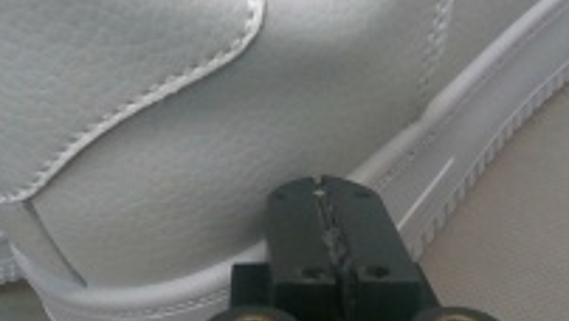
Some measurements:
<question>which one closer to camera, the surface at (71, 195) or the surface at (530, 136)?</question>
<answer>the surface at (71, 195)</answer>
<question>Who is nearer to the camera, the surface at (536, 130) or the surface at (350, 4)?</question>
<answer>the surface at (350, 4)</answer>
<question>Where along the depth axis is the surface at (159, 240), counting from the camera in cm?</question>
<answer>9.2cm</answer>
